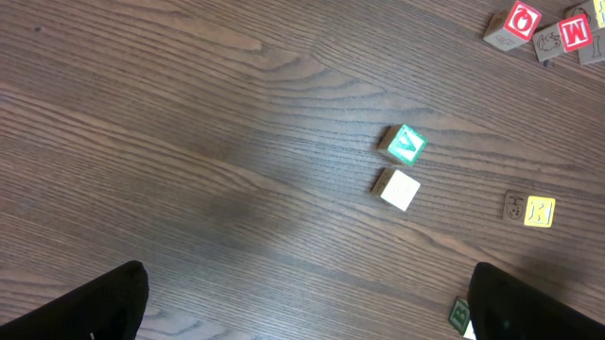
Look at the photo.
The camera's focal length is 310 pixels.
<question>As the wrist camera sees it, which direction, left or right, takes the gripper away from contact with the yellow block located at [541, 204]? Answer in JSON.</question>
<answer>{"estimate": "left"}</answer>
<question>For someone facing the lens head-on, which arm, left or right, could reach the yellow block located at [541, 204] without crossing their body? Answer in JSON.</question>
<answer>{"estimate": "left"}</answer>
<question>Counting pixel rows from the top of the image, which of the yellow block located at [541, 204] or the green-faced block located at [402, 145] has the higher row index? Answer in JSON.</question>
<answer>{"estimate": "the yellow block"}</answer>
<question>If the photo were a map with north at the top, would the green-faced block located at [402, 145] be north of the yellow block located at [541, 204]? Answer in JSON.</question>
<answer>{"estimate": "yes"}</answer>
